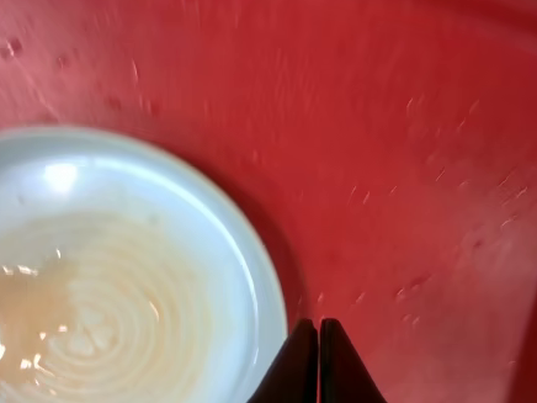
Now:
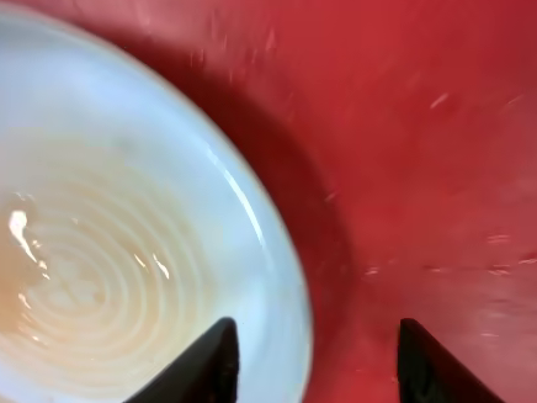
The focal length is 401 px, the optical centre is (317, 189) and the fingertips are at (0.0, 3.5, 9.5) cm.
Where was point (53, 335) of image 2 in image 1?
[64, 380]
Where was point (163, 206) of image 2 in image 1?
[174, 259]
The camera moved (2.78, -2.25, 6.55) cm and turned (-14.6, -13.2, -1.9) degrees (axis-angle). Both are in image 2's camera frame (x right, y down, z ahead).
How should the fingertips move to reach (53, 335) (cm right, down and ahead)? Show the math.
Match in image 1: (64, 380)
Lens distortion: small
Corrected for the turn = (64, 380) rotated by (14.6, 13.2, 1.9) degrees = (188, 248)
Parallax in x = 188 - 53 = 135 px
Pixels from centre = 188 - 317 = -129 px
Depth = (focal length * move right - pixels from centre * move ahead) / parallax = (401 * 2.78 - (-129) * 6.55) / 135 = (1114.78 - (-844.95)) / 135 = 1959.73 / 135 = 14.5 cm
Right of the camera ~ -9.7 cm
Down from the camera ~ 5.4 cm
From the fingertips = (right, down, depth) - fingertips = (-9.7, 5.4, 14.5) - (0.0, 3.5, 9.5) = (-9.7, 1.9, 5.0) cm
If I closed now, would that point be between the fingertips? no
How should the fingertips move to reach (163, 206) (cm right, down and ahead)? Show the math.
Match in image 1: (174, 259)
Lens distortion: small
Corrected for the turn = (174, 259) rotated by (14.6, 13.2, 1.9) degrees = (273, 152)
Parallax in x = 273 - 163 = 110 px
Pixels from centre = 273 - 317 = -44 px
Depth = (focal length * move right - pixels from centre * move ahead) / parallax = (401 * 2.78 - (-44) * 6.55) / 110 = (1114.78 - (-288.2)) / 110 = 1402.98 / 110 = 12.8 cm
Right of the camera = (x - centre x) * depth / focal length = (163 - 317) * 12.8 / 401 = -4.9 cm
Down from the camera = (y - centre y) * depth / focal length = (206 - 189) * 12.8 / 401 = 0.5 cm
From the fingertips = (right, down, depth) - fingertips = (-4.9, 0.5, 12.8) - (0.0, 3.5, 9.5) = (-4.9, -3.0, 3.3) cm
If I closed now, would that point be between the fingertips? no
